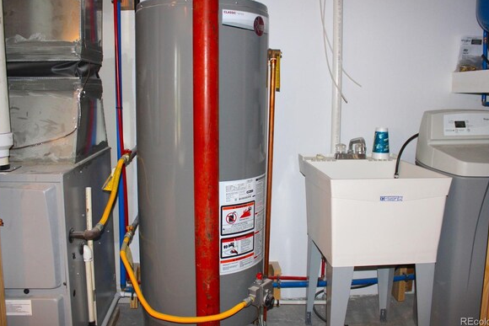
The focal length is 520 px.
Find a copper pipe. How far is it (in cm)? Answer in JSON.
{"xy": [269, 167], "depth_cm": 219.3}
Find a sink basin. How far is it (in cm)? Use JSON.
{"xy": [373, 211], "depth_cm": 193.7}
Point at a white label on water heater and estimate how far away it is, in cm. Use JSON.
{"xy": [241, 224], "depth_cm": 190.3}
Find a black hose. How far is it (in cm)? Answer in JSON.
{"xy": [401, 152], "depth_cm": 249.9}
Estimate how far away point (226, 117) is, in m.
1.833
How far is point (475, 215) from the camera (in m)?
2.080
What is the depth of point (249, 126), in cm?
189.6
